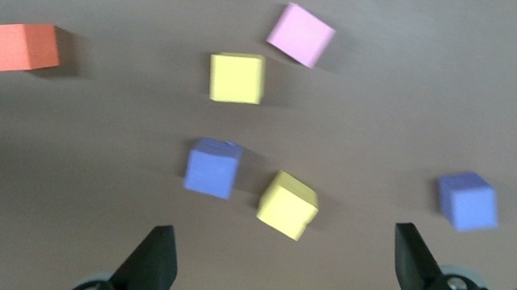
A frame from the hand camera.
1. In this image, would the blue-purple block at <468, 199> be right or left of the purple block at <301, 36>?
right
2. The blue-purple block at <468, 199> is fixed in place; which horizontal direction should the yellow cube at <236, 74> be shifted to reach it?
right
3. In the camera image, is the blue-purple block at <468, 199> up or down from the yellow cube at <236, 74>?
down
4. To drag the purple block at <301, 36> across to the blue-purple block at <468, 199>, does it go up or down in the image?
down
